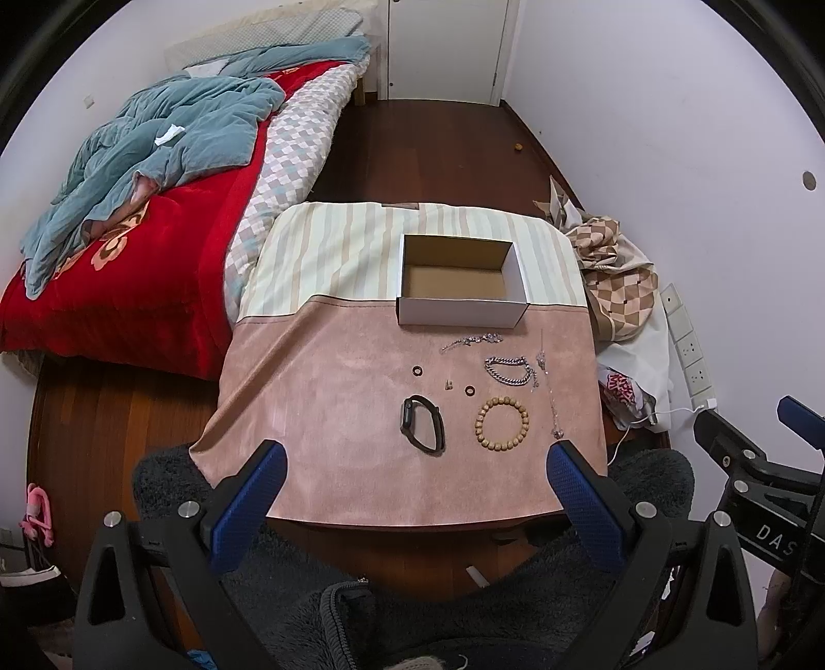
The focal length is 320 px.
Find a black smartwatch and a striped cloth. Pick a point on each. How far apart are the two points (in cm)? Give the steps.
Black smartwatch: pixel (408, 410), depth ~ 39.3 cm
Striped cloth: pixel (319, 247), depth ~ 51.2 cm
Gap in the image plane ~ 29.8 cm
Depth gap = 51.2 - 39.3 = 11.9 cm
Distance = sqrt(gap in the image plane**2 + depth gap**2) = sqrt(29.8**2 + 11.9**2) = 32.1 cm
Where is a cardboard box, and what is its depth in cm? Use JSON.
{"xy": [454, 280], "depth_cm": 50.1}
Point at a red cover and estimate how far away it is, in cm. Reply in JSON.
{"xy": [150, 308], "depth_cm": 45.9}
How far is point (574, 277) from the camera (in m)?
0.520
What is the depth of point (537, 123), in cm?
143.7
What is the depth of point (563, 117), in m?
1.150
